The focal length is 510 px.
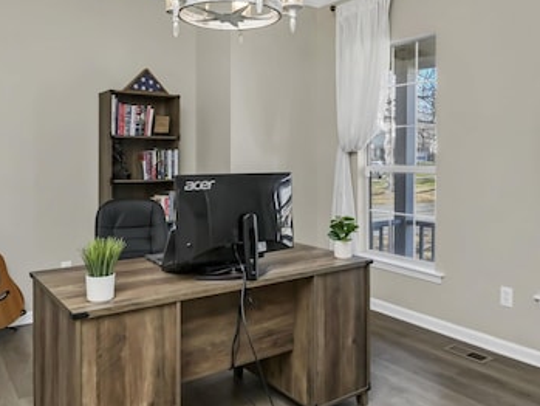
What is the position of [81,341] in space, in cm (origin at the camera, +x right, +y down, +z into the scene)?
(-65, 47, 178)

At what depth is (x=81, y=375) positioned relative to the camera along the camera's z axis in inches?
70.6

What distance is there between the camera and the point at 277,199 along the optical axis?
8.04 feet

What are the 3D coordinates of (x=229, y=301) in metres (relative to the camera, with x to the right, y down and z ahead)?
(-0.19, 0.46, 2.47)

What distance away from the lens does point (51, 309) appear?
82.1 inches

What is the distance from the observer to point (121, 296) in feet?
6.35

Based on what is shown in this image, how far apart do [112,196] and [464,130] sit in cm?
274

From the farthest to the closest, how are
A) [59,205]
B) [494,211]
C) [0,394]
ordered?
1. [59,205]
2. [494,211]
3. [0,394]

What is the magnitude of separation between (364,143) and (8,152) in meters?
2.80

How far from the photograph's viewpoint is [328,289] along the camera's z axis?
2.50 m

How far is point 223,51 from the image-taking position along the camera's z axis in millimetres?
4243

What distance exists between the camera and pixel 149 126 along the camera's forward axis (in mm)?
4184

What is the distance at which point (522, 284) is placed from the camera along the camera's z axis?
3.31m

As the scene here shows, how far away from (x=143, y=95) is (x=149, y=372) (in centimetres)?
274

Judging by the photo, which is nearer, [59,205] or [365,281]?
[365,281]

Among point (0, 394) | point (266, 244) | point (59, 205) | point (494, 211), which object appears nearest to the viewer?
point (266, 244)

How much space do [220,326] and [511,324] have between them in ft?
6.71

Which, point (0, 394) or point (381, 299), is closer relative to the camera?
point (0, 394)

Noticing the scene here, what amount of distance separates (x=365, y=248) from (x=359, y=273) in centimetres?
199

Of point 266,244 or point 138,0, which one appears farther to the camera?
point 138,0

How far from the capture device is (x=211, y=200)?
220 cm

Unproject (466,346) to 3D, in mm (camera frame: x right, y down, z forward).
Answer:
(1341, 969, 3561)

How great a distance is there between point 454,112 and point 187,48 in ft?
7.86
